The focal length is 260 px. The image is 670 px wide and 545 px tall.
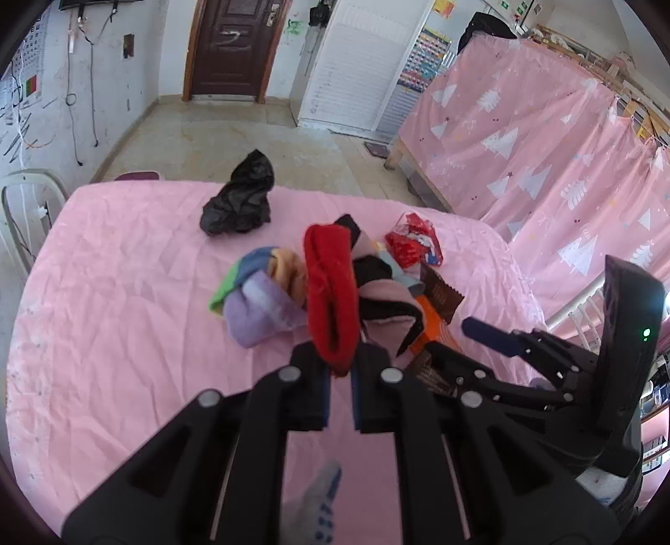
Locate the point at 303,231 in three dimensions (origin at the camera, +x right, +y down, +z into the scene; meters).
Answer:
(-0.031, -0.029, 0.223)

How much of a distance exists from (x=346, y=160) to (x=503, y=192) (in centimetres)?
120.1

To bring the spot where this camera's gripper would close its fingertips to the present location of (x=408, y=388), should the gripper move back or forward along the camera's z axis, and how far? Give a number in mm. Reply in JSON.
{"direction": "back", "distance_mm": 61}

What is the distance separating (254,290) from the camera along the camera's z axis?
0.432 ft

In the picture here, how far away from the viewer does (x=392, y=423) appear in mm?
65

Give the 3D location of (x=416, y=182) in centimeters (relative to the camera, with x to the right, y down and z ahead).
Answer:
(56.9, -60.3, 176.0)

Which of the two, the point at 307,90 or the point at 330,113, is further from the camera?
the point at 330,113

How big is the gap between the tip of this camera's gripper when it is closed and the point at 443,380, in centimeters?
7.3

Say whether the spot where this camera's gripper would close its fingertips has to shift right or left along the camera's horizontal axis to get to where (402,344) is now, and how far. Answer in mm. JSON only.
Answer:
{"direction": "right", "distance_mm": 42}

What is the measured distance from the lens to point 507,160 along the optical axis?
1.130 m

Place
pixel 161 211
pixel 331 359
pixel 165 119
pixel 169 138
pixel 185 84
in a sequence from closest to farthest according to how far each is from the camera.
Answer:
pixel 331 359
pixel 161 211
pixel 169 138
pixel 165 119
pixel 185 84

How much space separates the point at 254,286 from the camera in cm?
13.2

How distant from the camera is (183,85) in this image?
174.9cm

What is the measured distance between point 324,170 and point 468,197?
0.978 meters

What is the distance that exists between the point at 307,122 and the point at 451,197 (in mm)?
1452

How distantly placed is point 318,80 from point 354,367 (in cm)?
231.9

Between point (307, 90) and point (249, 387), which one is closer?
point (249, 387)

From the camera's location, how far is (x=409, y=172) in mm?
1812

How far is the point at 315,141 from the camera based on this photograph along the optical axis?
6.486ft

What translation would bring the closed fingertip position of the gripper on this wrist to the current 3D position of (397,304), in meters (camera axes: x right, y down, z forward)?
(0.036, -0.010, 0.024)

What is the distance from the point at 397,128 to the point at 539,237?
6.245 feet

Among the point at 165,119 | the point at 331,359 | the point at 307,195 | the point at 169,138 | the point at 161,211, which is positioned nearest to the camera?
the point at 331,359

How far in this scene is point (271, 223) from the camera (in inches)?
8.55

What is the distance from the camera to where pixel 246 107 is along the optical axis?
6.772ft

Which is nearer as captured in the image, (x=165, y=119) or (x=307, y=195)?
(x=307, y=195)

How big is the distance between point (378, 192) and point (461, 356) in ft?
5.659

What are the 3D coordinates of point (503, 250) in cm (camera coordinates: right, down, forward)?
(24.0, -2.0, 32.2)
